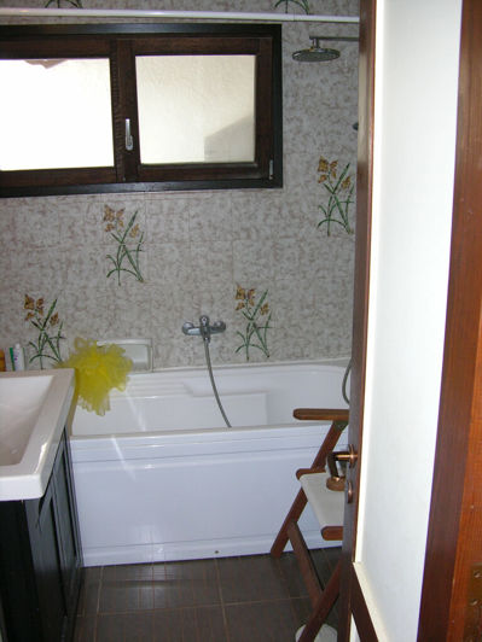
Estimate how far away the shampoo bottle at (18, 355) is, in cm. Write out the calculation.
Endpoints: (17, 343), (20, 371)
Real size ~ 12.8 cm
Apparent size = sqrt((20 - 17)**2 + (371 - 343)**2) = 28 px
Focal length ~ 650 px
Distance from the camera = focal length * real size / apparent size = 650 * 12.8 / 28 = 297.1 cm
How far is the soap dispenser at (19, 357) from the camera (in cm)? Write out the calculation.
Endpoints: (17, 343), (19, 371)
Real size ~ 12.7 cm
Apparent size = sqrt((19 - 17)**2 + (371 - 343)**2) = 28 px
Distance from the camera = focal length * real size / apparent size = 650 * 12.7 / 28 = 294.8 cm
